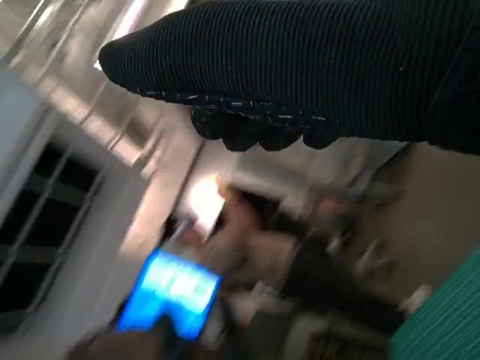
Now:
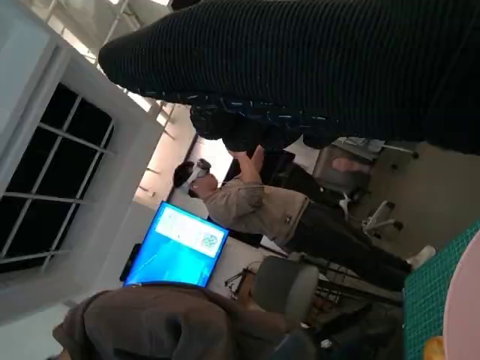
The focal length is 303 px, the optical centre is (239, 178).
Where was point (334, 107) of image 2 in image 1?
on the gripper
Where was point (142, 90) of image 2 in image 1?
on the gripper
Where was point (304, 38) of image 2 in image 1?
on the gripper
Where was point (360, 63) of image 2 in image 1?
on the gripper
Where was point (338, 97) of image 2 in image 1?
on the gripper
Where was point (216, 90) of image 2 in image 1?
on the gripper
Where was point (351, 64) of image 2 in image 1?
on the gripper
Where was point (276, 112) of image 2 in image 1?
on the gripper
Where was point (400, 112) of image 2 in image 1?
on the gripper
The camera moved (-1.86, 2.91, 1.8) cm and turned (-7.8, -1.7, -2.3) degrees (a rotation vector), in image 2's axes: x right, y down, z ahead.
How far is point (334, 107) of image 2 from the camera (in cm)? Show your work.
In image 1: it moves with the camera, so can't triangulate
Depth by eye ~ 6.8 cm
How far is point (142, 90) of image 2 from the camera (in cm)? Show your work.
In image 1: it moves with the camera, so can't triangulate
Depth by eye ~ 8.8 cm
